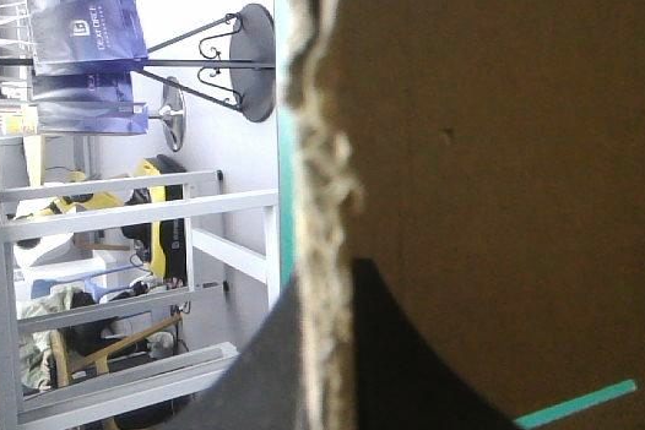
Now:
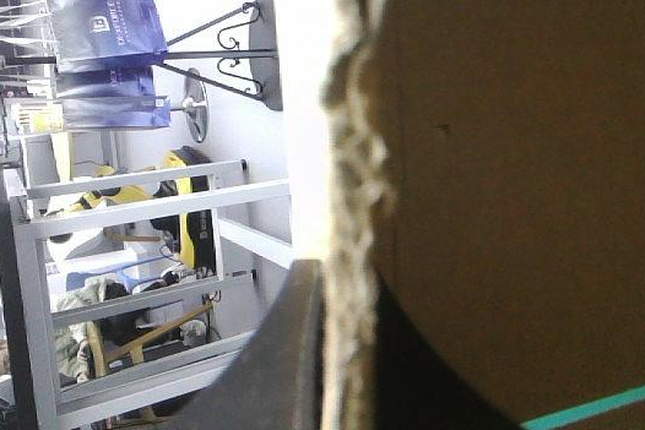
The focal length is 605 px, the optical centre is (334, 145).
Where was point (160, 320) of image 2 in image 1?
[126, 331]
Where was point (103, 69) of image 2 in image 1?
[81, 73]
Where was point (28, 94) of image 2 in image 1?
[2, 96]
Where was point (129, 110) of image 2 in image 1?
[105, 116]
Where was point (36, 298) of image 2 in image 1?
[1, 303]
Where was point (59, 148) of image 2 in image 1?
[31, 152]
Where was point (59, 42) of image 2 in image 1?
[38, 44]
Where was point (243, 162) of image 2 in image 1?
[219, 172]
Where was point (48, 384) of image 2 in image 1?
[10, 391]
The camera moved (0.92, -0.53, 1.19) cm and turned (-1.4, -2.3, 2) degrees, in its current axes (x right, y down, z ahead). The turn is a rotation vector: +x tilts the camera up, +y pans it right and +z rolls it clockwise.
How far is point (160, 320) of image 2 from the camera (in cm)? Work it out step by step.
Same point in image 1: (126, 331)
Lens distortion: small
Without the rotation = (126, 331) rotated by (1.4, 2.3, -2) degrees = (160, 319)
Shift in y = 319 - 320 = -1 px, too small to triangulate
Depth by eye ≈ 407.2 cm
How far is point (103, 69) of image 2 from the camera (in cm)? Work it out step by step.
Same point in image 1: (81, 73)
Lens distortion: small
Without the rotation = (81, 73) rotated by (1.4, 2.3, -2) degrees = (106, 68)
Shift in x = 106 - 103 = 3 px, too small to triangulate
Depth by eye ≈ 257.3 cm
